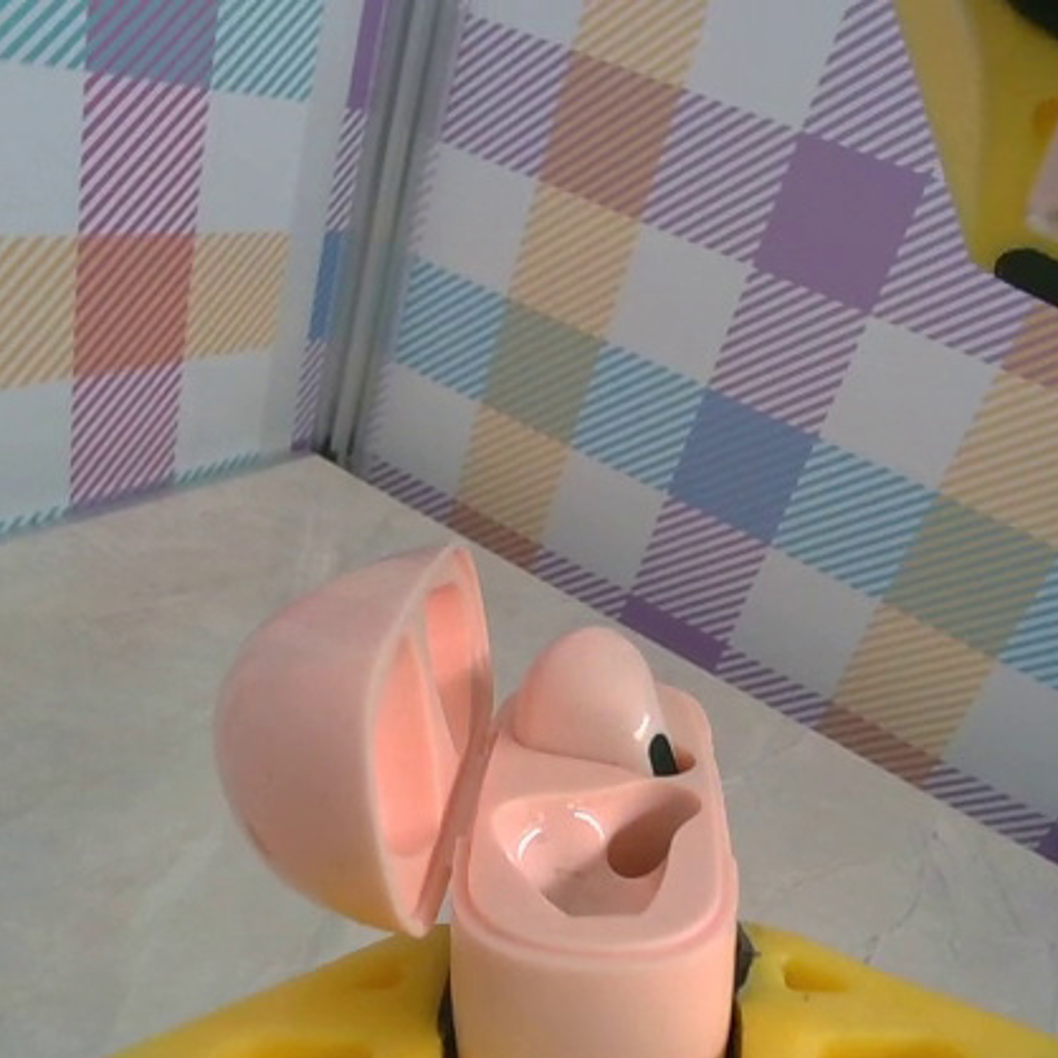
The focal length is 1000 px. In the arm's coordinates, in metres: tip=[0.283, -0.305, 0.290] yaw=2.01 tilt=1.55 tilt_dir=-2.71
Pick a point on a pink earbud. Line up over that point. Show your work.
Pink earbud: pixel (585, 702)
Where the gripper would land: (594, 986)
Gap right in the image ≈ -0.008 m
Gap up in the image ≈ 0.006 m
Image right, in the arm's axes = (cos(yaw), sin(yaw)) = (cos(2.01), sin(2.01)) = (-0.425, 0.905)
Image up, in the arm's axes = (-sin(yaw), cos(yaw)) = (-0.905, -0.425)
Move = gap right × image right + gap up × image up = -0.008 × (-0.425, 0.905) + 0.006 × (-0.905, -0.425) = (-0.002, -0.010) m
New position = tip + move = (0.283, -0.305) + (-0.002, -0.010) = (0.281, -0.315) m
Distance to move = √((-0.002)² + (-0.010)²) = 0.010 m
Lined up already (within 0.02 m)? 0.010 < 0.02, so yes
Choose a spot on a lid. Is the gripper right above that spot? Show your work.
Lid: pixel (355, 707)
Where the gripper would land: (594, 986)
Gap right in the image ≈ -0.026 m
Gap up in the image ≈ -0.009 m, after correcting for the viewing angle (in raw pixels, the point is above the landing spot)
Image right, in the arm's axes = (cos(yaw), sin(yaw)) = (cos(2.01), sin(2.01)) = (-0.425, 0.905)
Image up, in the arm's axes = (-sin(yaw), cos(yaw)) = (-0.905, -0.425)
Move = gap right × image right + gap up × image up = -0.026 × (-0.425, 0.905) + (-0.009) × (-0.905, -0.425) = (0.019, -0.020) m
New position = tip + move = (0.283, -0.305) + (0.019, -0.020) = (0.302, -0.325) m
Distance to move = √(0.019² + (-0.020)²) = 0.028 m
Lined up (within 0.02 m)? 0.028 ≥ 0.02, so no
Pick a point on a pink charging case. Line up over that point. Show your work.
Pink charging case: pixel (378, 783)
Where the gripper would land: (594, 986)
Gap right in the image ≈ -0.024 m
Gap up in the image ≈ -0.011 m, after correcting for the viewing angle (in raw pixels, the point is above the landing spot)
Image right, in the arm's axes = (cos(yaw), sin(yaw)) = (cos(2.01), sin(2.01)) = (-0.425, 0.905)
Image up, in the arm's axes = (-sin(yaw), cos(yaw)) = (-0.905, -0.425)
Move = gap right × image right + gap up × image up = -0.024 × (-0.425, 0.905) + (-0.011) × (-0.905, -0.425) = (0.020, -0.017) m
New position = tip + move = (0.283, -0.305) + (0.020, -0.017) = (0.303, -0.322) m
Distance to move = √(0.020² + (-0.017)²) = 0.026 m
Lined up already (within 0.02 m)? 0.026 ≥ 0.02, so no
